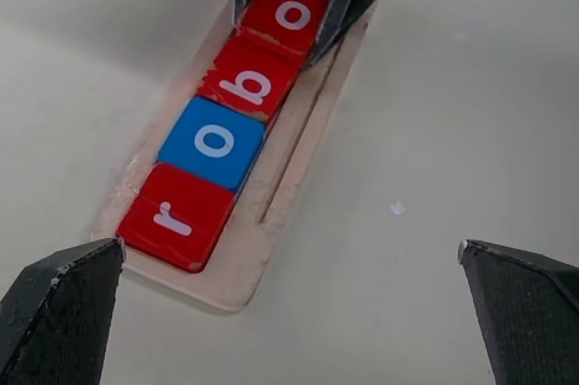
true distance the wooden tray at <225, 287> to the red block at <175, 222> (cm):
2.7
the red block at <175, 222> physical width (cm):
3.0
